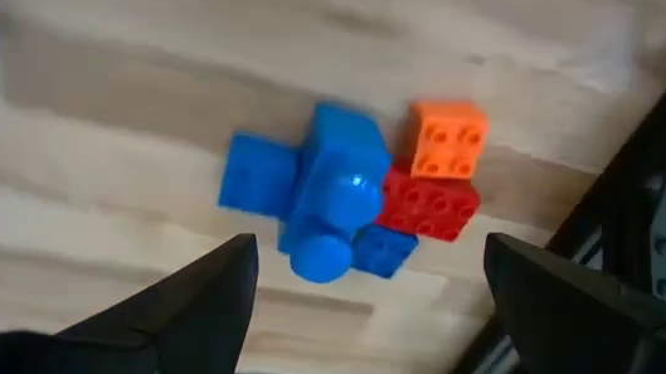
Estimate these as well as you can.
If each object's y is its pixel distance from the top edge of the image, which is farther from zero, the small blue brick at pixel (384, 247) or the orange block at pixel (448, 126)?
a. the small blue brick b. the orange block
a. the small blue brick
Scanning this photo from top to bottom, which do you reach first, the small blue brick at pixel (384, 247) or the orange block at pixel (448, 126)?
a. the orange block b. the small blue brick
a. the orange block
